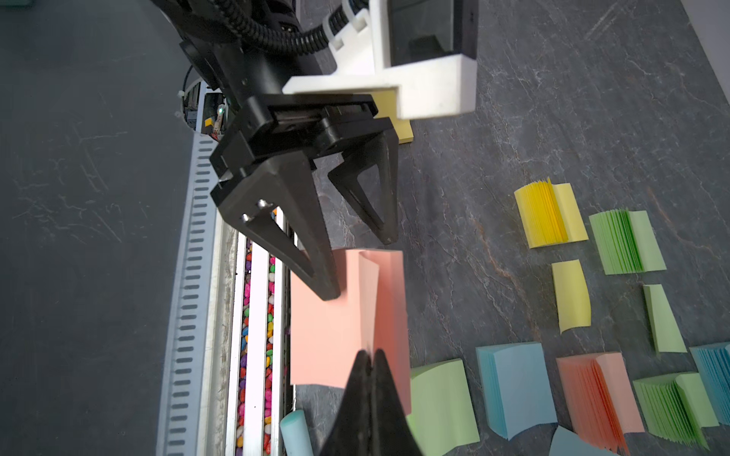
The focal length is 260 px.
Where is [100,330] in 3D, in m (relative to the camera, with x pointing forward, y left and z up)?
(0.301, 0.314, -0.120)

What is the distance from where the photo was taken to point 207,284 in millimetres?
317

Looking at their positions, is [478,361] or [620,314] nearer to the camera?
[478,361]

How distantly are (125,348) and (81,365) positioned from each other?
0.047 m

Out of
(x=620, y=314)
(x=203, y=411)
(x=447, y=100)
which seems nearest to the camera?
(x=447, y=100)

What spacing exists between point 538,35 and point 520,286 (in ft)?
1.306

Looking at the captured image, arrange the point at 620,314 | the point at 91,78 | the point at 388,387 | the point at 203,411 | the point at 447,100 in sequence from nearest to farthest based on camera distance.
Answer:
the point at 388,387
the point at 447,100
the point at 203,411
the point at 620,314
the point at 91,78

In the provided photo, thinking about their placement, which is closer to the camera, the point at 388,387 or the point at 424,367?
the point at 388,387

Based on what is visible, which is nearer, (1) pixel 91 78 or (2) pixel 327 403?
(2) pixel 327 403

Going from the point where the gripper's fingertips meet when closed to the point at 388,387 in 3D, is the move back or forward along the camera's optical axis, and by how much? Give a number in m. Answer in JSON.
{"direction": "back", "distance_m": 0.021}

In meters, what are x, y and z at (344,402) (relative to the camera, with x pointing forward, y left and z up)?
(0.070, 0.006, -0.046)

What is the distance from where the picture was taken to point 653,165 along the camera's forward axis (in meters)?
0.382

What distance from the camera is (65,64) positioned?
38.3 cm

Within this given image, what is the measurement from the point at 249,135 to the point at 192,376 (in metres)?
0.304

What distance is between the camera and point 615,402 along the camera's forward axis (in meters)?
0.295

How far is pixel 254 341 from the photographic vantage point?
11.99 inches

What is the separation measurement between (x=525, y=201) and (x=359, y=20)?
1.060 ft

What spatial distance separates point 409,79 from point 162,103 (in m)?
0.432

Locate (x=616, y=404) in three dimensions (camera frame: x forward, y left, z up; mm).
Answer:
(294, -287, -197)

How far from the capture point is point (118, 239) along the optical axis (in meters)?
0.326

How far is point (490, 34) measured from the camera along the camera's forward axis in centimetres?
42.8

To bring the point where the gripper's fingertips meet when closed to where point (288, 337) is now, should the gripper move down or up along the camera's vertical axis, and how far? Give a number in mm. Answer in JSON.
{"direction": "down", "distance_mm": 82}

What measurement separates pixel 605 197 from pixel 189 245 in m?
0.574

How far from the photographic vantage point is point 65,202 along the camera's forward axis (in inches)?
13.19

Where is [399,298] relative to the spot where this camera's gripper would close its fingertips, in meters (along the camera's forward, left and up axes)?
(0.046, -0.018, 0.011)

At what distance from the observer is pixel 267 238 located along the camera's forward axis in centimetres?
14.1

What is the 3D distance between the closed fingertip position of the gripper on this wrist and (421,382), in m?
0.230
